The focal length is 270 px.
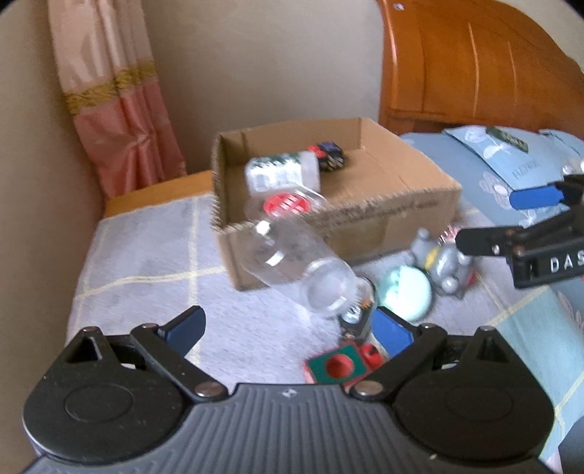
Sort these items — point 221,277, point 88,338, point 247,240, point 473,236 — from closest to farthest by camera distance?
point 88,338 < point 473,236 < point 247,240 < point 221,277

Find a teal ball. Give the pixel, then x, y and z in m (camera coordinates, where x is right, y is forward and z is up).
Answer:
(405, 291), at (0.102, 0.221, -0.041)

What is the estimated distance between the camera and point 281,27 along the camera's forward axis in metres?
0.655

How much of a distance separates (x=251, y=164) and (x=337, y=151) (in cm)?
14.1

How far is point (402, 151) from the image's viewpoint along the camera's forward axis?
1.101 ft

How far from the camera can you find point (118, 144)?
528mm

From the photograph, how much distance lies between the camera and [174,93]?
0.741m

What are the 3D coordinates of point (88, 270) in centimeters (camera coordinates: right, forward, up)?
(-25.6, 27.8, -3.3)

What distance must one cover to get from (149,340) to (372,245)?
22.1 centimetres

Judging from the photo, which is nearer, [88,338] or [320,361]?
[88,338]

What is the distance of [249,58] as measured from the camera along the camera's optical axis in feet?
2.344

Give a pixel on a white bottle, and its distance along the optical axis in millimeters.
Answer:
[281,171], 301 millimeters

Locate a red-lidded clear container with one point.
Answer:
[287,202]

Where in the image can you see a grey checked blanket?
(145, 263)

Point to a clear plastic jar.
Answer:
[295, 265]

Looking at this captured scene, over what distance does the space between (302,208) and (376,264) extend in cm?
9.7

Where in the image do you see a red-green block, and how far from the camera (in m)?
(339,366), 0.155 m

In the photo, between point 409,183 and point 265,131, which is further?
point 265,131

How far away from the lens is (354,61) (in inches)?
30.12

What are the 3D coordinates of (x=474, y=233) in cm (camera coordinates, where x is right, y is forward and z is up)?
(11.3, 13.8, 0.7)

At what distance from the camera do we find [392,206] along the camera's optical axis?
0.756 feet

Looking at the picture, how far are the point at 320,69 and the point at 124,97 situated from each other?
2.059 feet

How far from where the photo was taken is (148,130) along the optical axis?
0.552 meters
